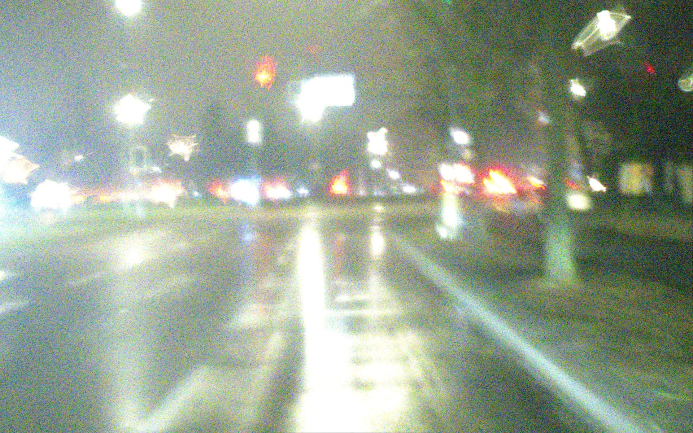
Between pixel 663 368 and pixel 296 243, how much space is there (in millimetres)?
44304

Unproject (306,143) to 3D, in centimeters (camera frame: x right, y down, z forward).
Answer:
(-165, -300, 5398)

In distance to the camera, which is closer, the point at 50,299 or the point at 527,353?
the point at 527,353

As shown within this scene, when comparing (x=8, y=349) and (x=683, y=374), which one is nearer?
(x=683, y=374)

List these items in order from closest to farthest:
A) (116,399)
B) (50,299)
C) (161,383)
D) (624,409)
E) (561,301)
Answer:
(624,409), (116,399), (161,383), (561,301), (50,299)

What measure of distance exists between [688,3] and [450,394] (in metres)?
7.83

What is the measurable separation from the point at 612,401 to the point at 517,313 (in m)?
6.05

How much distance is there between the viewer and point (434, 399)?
9.53 meters

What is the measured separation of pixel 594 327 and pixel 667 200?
18.9 m

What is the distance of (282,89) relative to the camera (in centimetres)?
5374

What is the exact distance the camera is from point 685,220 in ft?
99.3

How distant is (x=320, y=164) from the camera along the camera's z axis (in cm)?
5400

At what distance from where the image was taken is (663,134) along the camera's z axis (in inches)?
1301

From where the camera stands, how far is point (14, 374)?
1076 centimetres

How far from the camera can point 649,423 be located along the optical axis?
7.86 metres

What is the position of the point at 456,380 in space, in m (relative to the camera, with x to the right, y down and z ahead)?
(0.97, 1.44, 10.63)

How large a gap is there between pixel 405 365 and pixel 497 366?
42840 mm

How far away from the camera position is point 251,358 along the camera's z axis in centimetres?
1186

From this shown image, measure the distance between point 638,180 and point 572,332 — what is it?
2381cm

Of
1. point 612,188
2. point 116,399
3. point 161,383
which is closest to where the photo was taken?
point 116,399

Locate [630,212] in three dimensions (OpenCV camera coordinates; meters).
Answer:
(8.48, 0.02, 36.67)

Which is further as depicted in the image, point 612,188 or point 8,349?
point 612,188

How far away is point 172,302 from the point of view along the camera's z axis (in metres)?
17.9
